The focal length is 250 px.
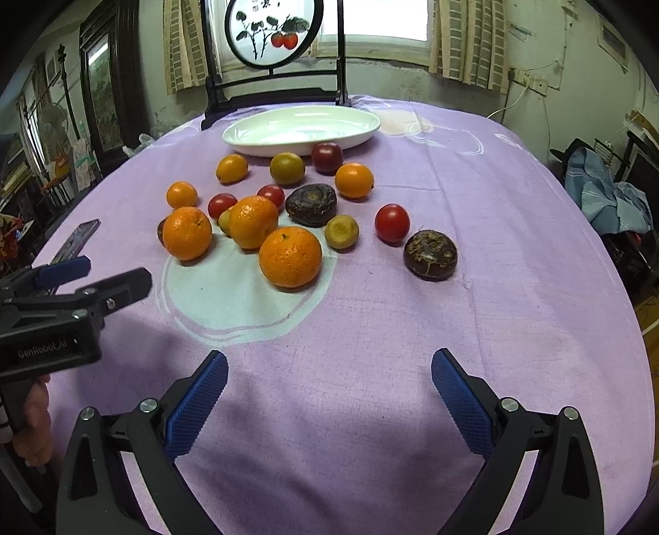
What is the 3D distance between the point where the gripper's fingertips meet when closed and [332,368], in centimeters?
1.6

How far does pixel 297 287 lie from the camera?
0.581 feet

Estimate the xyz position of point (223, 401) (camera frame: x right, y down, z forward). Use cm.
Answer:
(-6.1, 6.9, 12.4)

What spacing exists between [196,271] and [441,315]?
0.190 metres

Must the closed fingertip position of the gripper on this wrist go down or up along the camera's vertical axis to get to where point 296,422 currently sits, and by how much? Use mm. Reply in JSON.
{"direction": "down", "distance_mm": 38}

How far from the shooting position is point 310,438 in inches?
4.41

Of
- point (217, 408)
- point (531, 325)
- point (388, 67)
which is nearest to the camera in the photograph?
point (217, 408)

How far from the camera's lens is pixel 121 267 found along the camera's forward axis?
19.8 cm

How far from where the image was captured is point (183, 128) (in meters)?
0.498

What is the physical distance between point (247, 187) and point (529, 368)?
1.055 feet

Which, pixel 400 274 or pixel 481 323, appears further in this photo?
pixel 400 274

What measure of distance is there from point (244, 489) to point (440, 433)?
0.108 m

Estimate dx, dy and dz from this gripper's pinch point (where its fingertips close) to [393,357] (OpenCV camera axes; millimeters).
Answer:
(36, 8, 12)

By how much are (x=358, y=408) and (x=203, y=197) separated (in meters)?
0.278

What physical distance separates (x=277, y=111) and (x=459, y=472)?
1.888 feet

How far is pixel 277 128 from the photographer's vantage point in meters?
0.405

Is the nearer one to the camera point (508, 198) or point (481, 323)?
point (481, 323)

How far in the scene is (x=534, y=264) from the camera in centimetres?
18.1

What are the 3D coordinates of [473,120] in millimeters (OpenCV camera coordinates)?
(344, -386, 452)

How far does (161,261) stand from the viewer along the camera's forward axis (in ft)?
0.653

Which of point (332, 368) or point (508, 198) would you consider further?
point (508, 198)

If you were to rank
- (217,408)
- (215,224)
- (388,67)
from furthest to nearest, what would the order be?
(388,67)
(215,224)
(217,408)

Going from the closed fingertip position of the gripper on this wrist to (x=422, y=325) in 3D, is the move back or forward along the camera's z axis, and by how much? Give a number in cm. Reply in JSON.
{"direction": "forward", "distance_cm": 2.4}

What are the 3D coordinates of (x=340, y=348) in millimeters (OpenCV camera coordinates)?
(5, 40, 147)

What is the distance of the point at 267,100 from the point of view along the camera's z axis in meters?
0.497

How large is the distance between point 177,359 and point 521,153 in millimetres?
614

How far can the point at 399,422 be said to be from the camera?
0.116 metres
